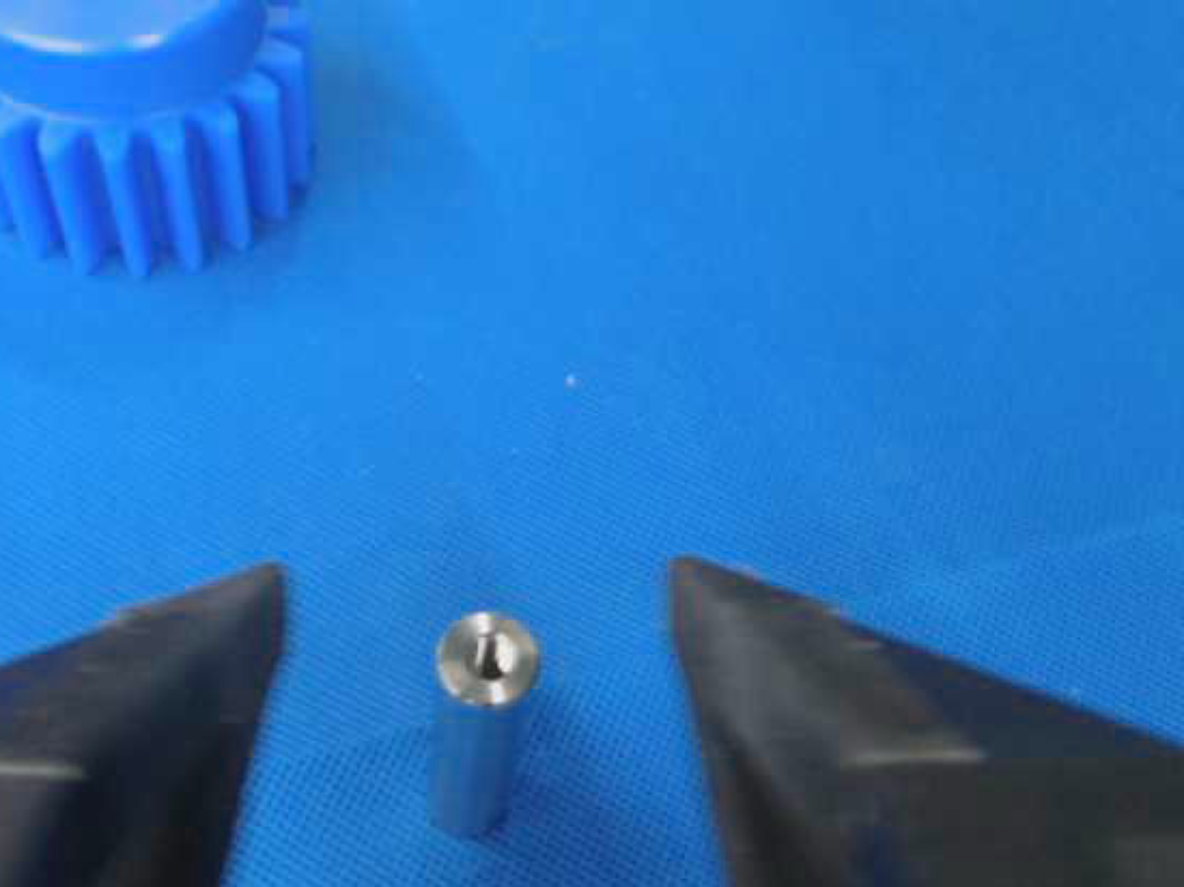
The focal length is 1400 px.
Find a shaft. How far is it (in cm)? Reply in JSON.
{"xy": [481, 726], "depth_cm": 16.7}
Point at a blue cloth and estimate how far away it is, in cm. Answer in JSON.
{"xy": [840, 302], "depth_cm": 25.8}
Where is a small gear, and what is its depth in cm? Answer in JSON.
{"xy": [132, 128], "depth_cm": 22.6}
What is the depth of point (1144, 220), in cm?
27.3
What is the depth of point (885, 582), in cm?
22.6
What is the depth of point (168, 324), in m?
0.247
